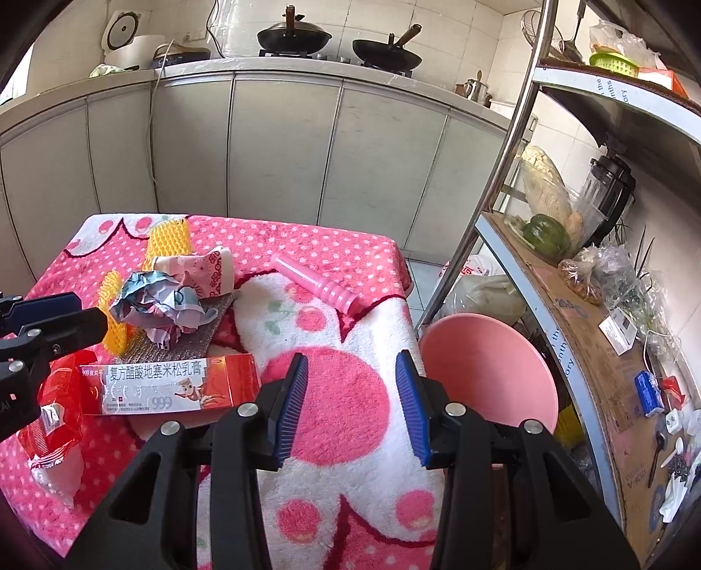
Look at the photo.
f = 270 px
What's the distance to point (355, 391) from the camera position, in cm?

~21.3 centimetres

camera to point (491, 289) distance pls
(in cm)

~57.9 centimetres

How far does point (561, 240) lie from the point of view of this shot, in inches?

~15.8 inches

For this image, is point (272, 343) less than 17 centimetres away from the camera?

No

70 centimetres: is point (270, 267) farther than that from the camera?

No

